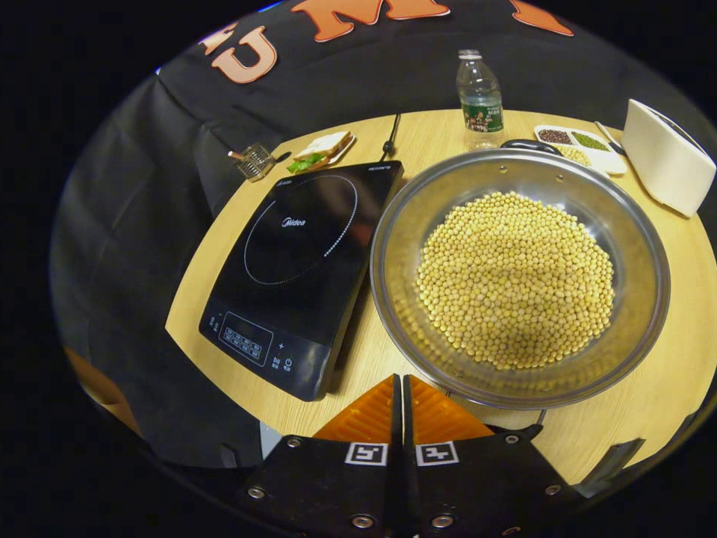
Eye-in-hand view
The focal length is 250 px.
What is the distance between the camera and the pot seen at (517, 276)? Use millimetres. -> Around 185 mm.
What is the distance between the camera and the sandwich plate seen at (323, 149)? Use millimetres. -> Around 429 mm.
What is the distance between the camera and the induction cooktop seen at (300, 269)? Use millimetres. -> Around 255 mm.
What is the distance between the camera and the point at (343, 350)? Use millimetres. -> Around 241 mm.
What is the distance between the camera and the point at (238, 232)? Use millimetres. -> Around 467 mm.
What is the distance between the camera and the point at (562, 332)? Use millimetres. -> Around 140 mm.
